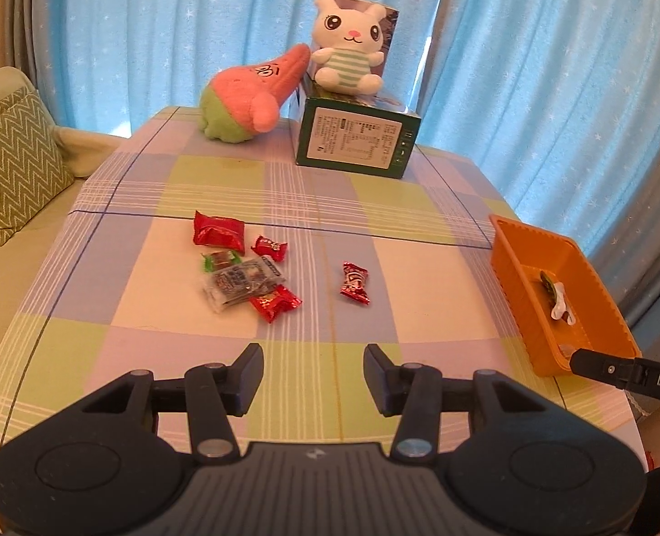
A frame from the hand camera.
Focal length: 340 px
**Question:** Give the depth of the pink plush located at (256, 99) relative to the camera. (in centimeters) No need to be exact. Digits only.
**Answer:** 53

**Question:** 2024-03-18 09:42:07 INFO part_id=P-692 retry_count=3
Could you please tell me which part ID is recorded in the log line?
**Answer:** P-692

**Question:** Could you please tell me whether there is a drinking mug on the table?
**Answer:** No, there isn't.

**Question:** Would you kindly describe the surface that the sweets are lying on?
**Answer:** They are lying on a table covered with a pastel checked cloth.

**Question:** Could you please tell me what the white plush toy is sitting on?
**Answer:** A dark green box

